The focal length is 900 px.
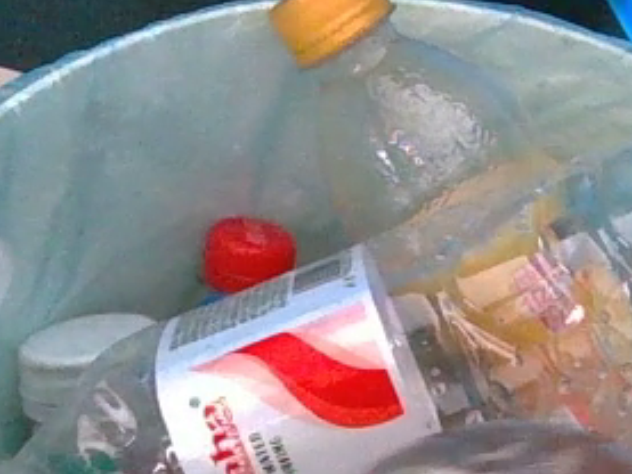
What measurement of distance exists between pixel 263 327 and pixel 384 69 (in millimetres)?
88

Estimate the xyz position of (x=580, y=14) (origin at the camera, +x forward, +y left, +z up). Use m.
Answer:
(0.505, -0.153, 0.129)

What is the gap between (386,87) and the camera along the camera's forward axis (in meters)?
0.241

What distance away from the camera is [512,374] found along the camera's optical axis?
0.610 ft

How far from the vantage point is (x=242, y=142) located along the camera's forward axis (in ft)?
0.969

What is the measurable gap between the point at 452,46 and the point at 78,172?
11.7 cm

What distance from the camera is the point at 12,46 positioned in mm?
652

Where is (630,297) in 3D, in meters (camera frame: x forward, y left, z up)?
(0.187, -0.068, -0.013)

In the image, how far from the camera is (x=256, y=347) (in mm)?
186

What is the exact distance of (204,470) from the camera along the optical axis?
0.606 feet

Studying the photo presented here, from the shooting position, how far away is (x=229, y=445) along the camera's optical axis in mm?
184

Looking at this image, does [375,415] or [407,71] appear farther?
[407,71]

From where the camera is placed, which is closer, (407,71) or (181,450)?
(181,450)

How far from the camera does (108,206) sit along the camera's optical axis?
277 mm

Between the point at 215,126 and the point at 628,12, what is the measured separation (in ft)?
1.018

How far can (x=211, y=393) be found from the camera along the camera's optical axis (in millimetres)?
185

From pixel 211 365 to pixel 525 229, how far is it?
7.3 centimetres

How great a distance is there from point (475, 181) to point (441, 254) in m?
0.049

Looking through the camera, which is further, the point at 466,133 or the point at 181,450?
the point at 466,133

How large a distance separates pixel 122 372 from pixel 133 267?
10.5 centimetres

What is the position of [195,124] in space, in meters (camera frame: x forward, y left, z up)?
(0.279, 0.036, 0.034)
